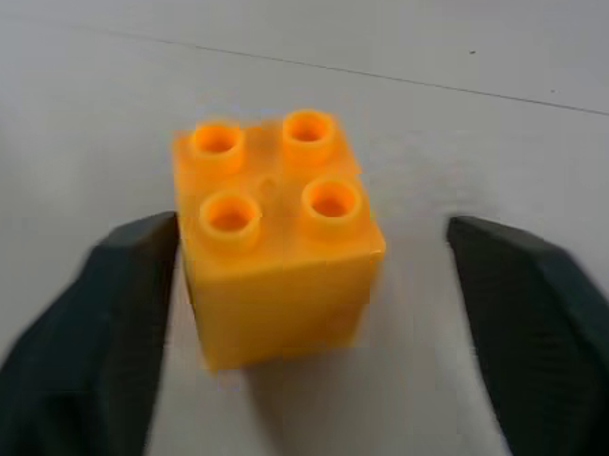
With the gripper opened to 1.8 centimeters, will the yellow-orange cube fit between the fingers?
No
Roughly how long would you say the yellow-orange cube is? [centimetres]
4.6 centimeters
